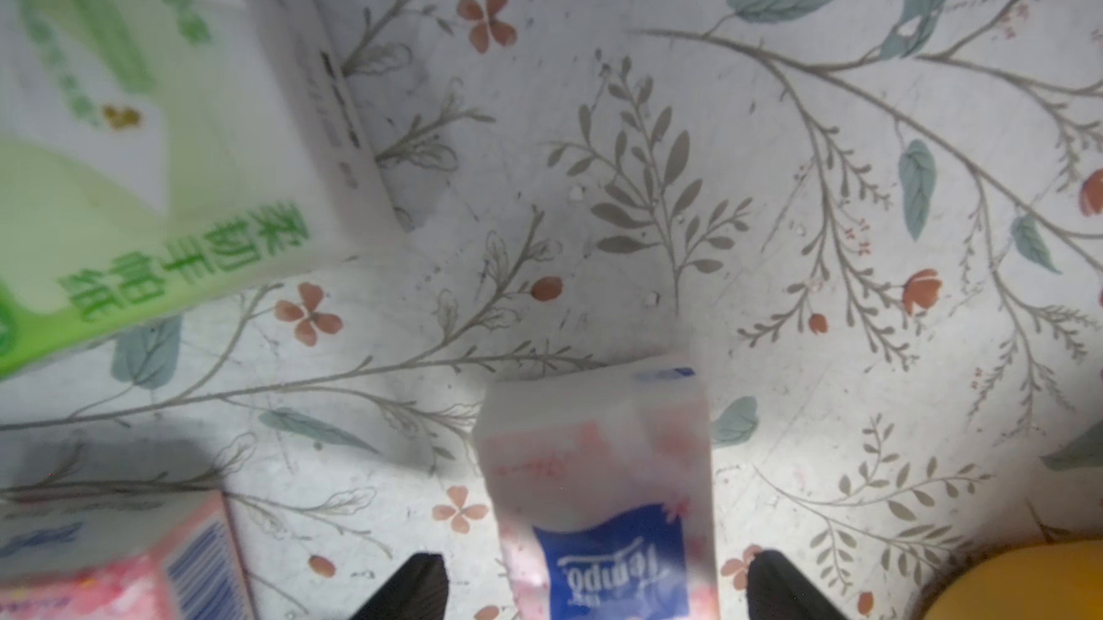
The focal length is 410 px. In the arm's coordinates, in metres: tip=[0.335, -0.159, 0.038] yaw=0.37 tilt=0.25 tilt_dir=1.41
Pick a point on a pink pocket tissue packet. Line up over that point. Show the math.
Pink pocket tissue packet: at (601, 525)
Going straight down, the gripper lands at: (590, 573)
Error right in the picture ≈ 0.002 m
Error up in the picture ≈ 0.015 m
Picture right, in the arm's axes = (cos(yaw), sin(yaw)) = (cos(0.37), sin(0.37)) = (0.932, 0.362)
Picture up, in the arm's axes = (-sin(yaw), cos(yaw)) = (-0.362, 0.932)
Move = error right · picture right + error up · picture up = 0.002 · (0.932, 0.362) + 0.015 · (-0.362, 0.932) = (-0.004, 0.015) m
Target = tip + move = (0.335, -0.159) + (-0.004, 0.015) = (0.331, -0.144) m
Distance to move = √((-0.004)² + 0.015²) = 0.016 m
Lined up before moving (within 0.02 m)? 0.016 < 0.02, so yes
